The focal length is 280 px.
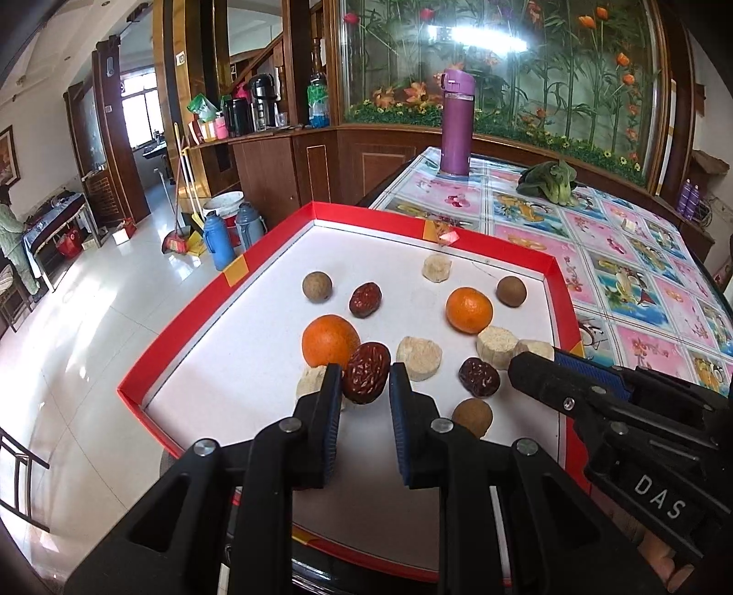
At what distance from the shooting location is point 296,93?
3.838 feet

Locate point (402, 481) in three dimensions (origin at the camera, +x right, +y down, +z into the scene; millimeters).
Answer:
(19, 88, 118)

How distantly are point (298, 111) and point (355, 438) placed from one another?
1602 mm

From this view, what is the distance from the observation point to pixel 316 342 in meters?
0.15

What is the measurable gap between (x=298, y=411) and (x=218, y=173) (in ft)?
6.98

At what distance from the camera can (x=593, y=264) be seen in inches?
10.93

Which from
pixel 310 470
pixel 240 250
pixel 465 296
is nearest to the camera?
pixel 310 470

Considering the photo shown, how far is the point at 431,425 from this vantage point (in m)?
0.08

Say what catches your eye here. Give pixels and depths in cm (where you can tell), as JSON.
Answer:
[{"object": "wooden sideboard", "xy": [275, 170], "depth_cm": 136.8}, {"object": "glossy tiled floor", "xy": [82, 329]}, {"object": "broom", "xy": [179, 201], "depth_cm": 180.4}, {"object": "painted floral glass screen", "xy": [527, 63]}]

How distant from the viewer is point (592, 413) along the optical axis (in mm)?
66

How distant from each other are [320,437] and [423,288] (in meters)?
0.17

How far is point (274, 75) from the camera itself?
1.29 metres

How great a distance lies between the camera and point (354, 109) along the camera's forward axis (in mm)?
1238

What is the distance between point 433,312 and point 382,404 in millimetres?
84

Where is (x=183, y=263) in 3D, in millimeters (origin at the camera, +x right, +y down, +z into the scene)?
(-1259, -271, 1678)

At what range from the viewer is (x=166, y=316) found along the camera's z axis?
1289 mm

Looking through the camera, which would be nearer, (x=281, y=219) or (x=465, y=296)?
(x=465, y=296)

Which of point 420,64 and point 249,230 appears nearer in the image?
point 420,64
